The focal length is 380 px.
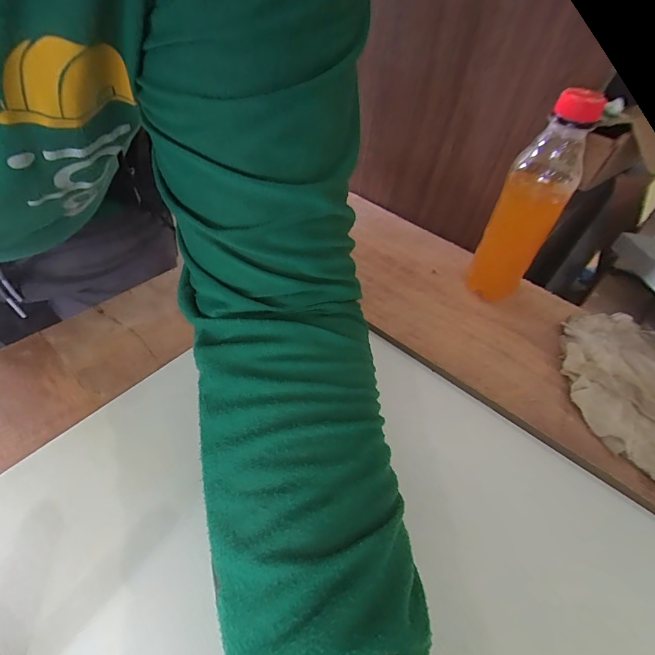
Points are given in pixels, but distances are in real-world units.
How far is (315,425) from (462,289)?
0.272 meters

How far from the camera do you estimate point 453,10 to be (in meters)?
0.337

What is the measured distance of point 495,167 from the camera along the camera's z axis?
0.368m

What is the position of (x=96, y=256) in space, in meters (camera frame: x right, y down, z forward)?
(-0.282, -0.086, 0.467)

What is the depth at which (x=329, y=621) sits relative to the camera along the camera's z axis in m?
0.133

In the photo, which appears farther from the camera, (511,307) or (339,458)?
(511,307)

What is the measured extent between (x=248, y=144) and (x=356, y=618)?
7.51 inches

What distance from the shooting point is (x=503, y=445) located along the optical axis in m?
0.264

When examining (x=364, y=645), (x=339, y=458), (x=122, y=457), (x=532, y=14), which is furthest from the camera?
(x=532, y=14)

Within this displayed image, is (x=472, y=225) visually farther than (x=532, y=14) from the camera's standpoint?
Yes

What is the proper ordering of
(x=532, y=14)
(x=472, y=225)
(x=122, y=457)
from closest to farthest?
1. (x=122, y=457)
2. (x=532, y=14)
3. (x=472, y=225)

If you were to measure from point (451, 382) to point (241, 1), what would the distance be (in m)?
0.253

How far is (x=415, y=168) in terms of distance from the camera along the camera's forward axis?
1.440 ft

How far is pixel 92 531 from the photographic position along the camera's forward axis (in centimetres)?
20.7

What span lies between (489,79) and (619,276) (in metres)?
0.269

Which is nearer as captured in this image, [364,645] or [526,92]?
[364,645]

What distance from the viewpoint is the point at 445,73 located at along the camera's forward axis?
36.6 centimetres

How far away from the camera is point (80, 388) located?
289mm

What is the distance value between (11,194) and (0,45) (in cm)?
10.2

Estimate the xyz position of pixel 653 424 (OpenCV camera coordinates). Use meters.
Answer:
(0.247, 0.074, 0.290)

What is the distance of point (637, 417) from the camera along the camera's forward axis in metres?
0.296

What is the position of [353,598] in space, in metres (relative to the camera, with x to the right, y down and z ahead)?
(0.010, 0.099, 0.140)

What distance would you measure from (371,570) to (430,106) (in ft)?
1.351
